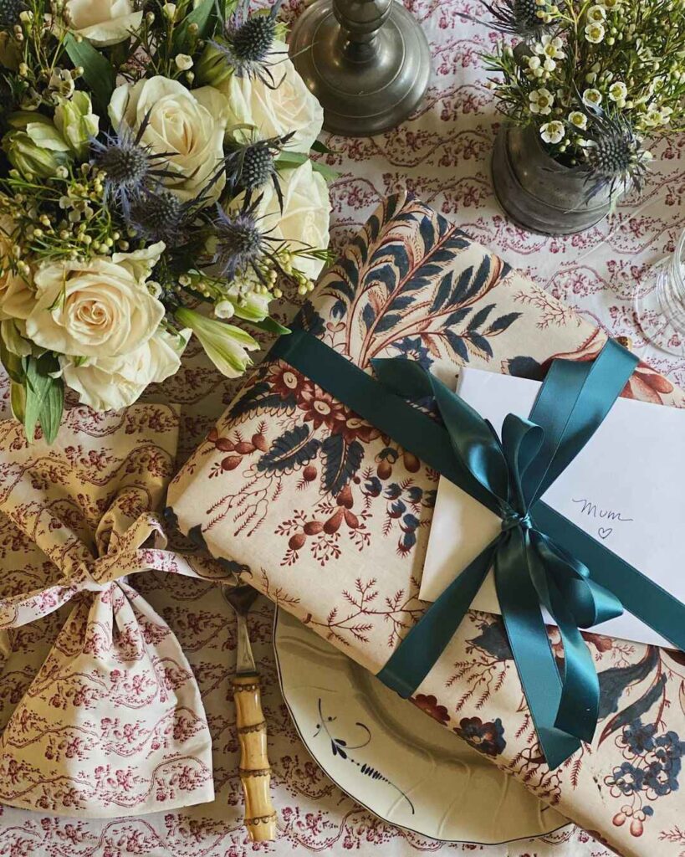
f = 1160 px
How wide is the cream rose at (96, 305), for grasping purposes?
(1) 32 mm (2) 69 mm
2
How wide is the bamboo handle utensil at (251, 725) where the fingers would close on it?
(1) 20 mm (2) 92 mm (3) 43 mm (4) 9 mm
1
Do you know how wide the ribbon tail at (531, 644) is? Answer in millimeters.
24 mm
